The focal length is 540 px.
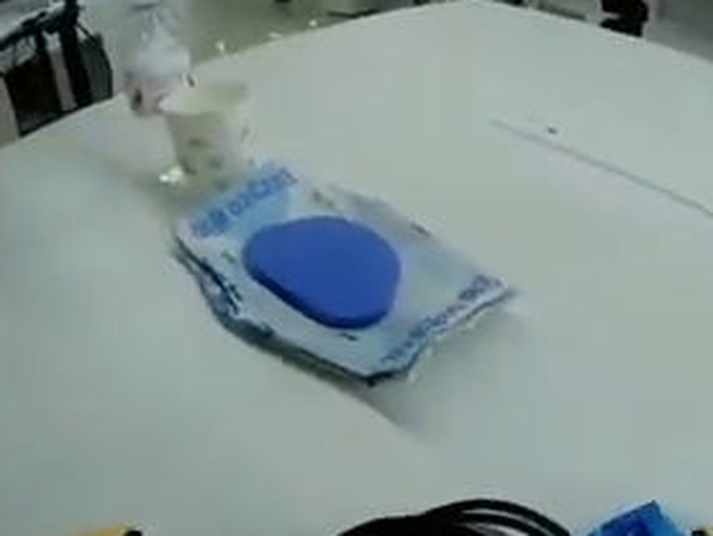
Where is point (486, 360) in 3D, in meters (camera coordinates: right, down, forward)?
(0.078, 0.055, 0.316)

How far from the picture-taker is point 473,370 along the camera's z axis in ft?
1.014

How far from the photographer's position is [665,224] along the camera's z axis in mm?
414

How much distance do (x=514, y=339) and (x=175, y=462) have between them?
21.8cm

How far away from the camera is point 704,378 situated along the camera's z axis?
26.4 cm

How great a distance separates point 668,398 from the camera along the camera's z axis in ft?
0.850

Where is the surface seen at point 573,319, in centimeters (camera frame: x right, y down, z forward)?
(14.1, 3.3, 33.4)

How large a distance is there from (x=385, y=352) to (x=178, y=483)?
14.0 cm

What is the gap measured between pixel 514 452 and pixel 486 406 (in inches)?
1.40

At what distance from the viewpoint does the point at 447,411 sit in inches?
11.22

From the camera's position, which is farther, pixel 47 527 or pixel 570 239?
pixel 570 239

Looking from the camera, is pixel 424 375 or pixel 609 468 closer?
pixel 609 468

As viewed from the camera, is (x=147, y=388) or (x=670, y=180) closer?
(x=147, y=388)

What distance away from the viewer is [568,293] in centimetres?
35.7

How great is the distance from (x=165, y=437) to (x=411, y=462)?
0.488ft

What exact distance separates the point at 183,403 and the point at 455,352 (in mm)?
173

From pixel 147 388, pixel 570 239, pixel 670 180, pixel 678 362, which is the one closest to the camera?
pixel 678 362

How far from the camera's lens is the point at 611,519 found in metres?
0.198

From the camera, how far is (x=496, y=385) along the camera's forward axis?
0.297 metres

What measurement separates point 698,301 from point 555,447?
0.558ft

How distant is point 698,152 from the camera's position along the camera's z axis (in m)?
0.536

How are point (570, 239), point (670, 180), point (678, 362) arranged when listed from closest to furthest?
point (678, 362), point (570, 239), point (670, 180)

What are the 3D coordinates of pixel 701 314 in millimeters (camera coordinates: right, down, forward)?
(231, 28, 311)
